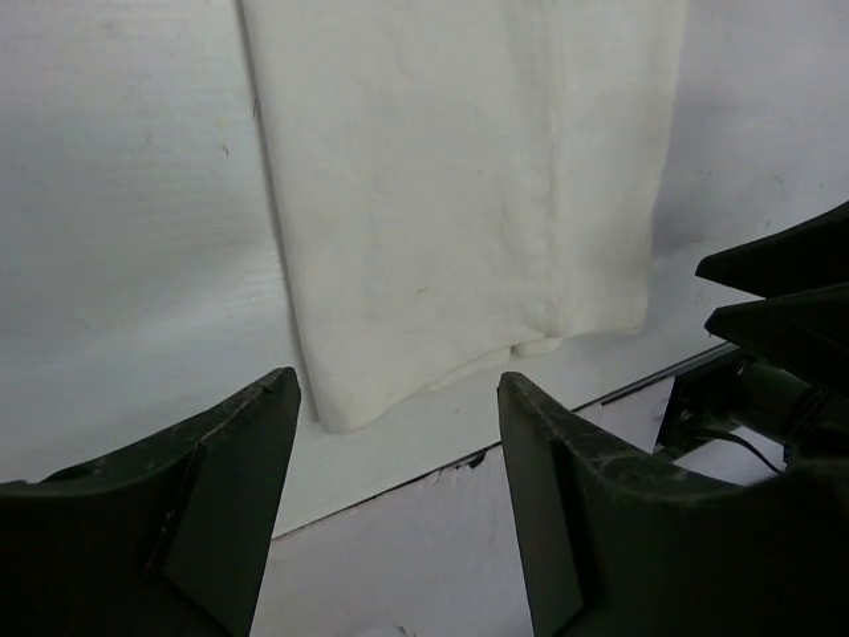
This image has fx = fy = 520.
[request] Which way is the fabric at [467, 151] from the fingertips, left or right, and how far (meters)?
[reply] right 0.029 m
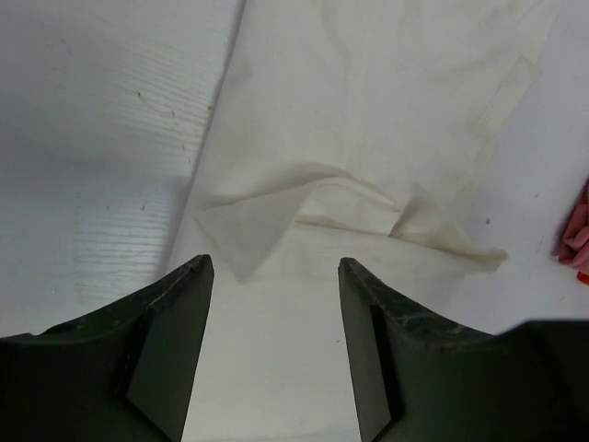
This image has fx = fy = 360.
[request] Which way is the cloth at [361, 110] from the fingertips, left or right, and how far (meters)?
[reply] right 0.054 m
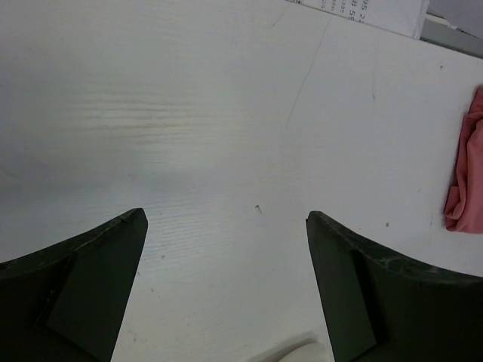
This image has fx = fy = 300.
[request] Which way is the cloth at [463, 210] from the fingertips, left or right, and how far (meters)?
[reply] right 0.332 m
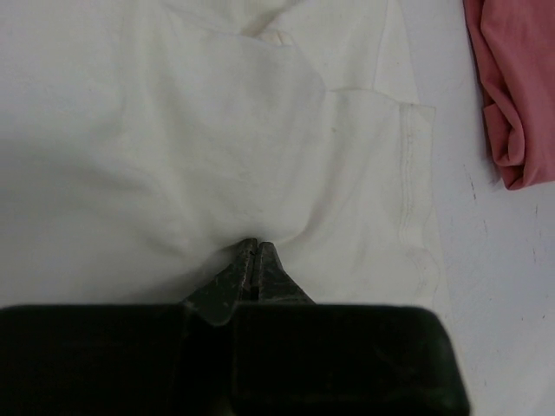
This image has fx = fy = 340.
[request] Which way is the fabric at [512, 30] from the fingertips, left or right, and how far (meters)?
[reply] right 0.183 m
